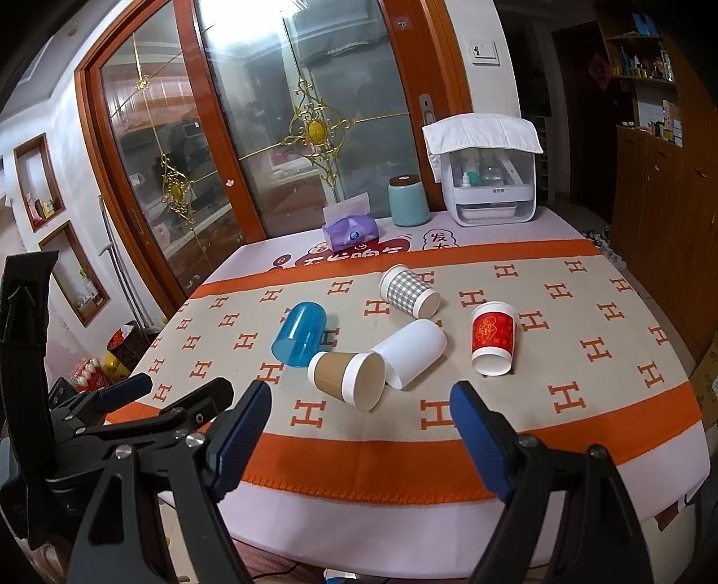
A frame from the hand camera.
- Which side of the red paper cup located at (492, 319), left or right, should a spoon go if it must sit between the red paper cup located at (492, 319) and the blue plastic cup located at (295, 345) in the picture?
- Left.
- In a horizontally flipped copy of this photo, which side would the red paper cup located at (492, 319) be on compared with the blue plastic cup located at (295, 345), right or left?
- Left.
